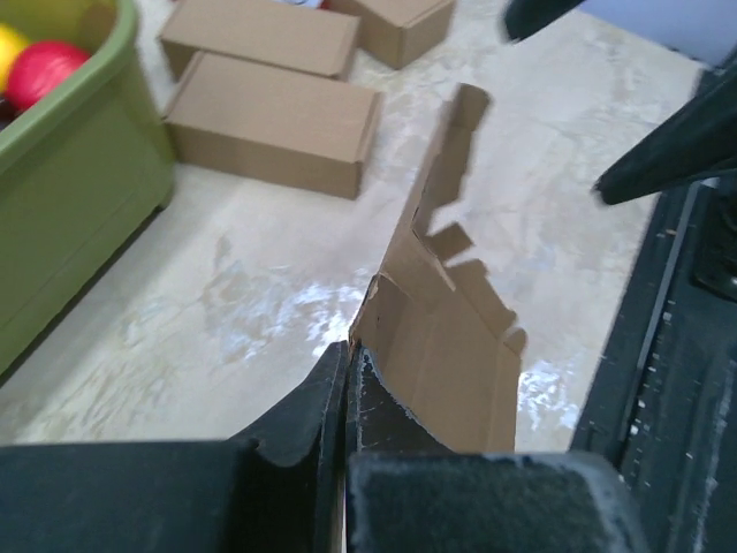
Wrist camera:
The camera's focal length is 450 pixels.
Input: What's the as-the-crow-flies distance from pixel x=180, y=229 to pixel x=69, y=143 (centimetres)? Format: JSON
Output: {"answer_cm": 13.9}
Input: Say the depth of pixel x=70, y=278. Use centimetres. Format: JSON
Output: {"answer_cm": 32.8}
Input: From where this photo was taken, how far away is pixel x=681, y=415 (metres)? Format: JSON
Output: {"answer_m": 0.363}
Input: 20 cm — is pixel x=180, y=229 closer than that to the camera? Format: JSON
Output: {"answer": false}
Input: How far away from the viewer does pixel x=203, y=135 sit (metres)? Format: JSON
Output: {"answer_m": 0.392}
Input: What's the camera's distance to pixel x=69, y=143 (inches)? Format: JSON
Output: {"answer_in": 10.4}
